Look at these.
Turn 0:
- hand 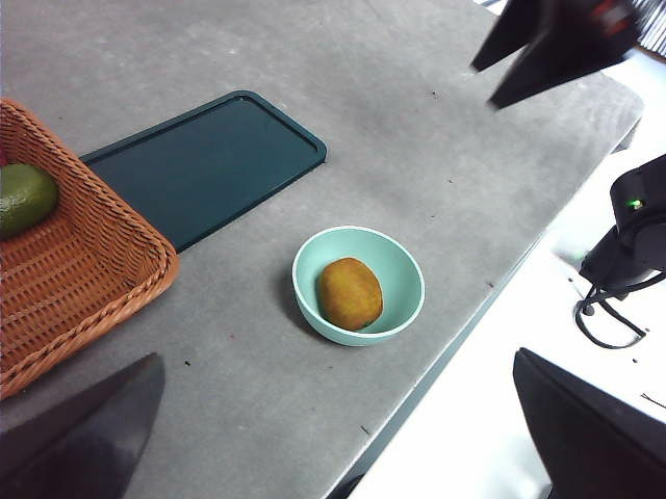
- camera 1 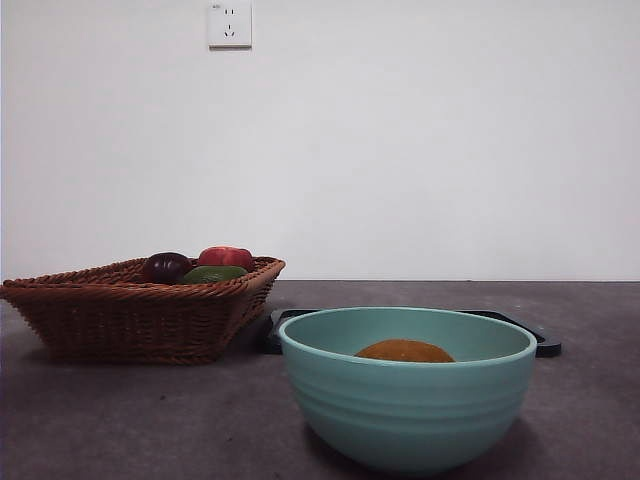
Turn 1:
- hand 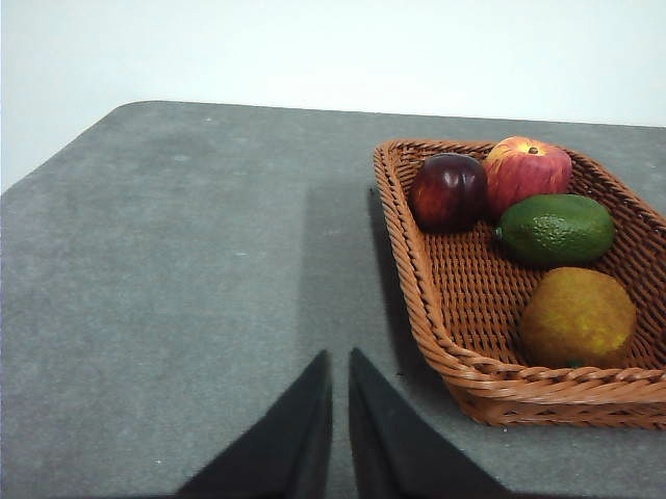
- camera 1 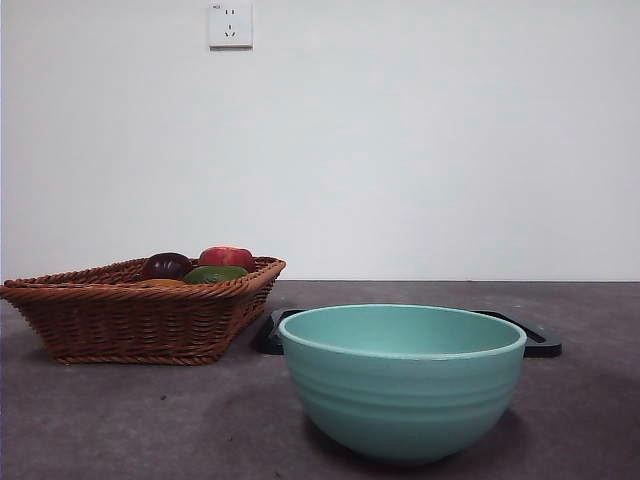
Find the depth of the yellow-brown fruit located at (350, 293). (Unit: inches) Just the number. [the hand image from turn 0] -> 16.6
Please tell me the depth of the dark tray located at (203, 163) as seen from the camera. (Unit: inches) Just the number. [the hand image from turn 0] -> 21.4
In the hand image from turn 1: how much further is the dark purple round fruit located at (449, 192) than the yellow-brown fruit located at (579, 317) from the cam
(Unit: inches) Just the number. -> 4.7
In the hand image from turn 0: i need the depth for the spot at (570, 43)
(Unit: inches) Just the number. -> 11.0
